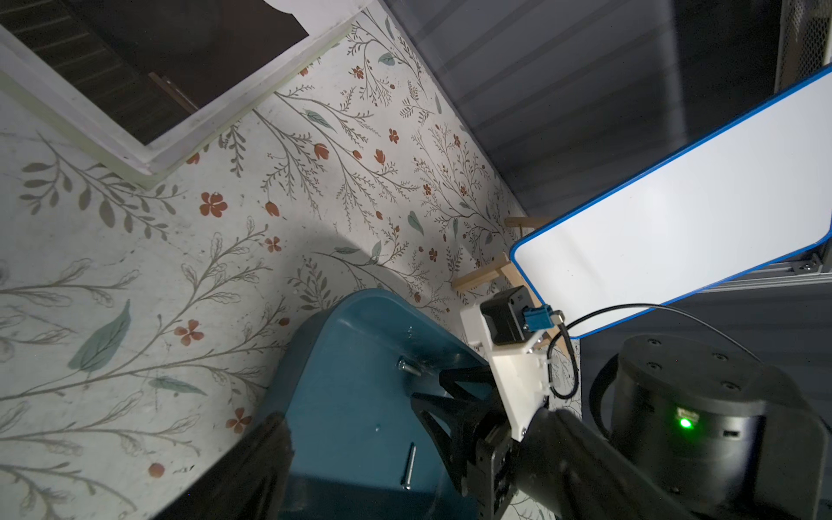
What's the distance between the gripper's fingertips and the thin screw seen at (411, 456)?
Roughly 0.227 meters
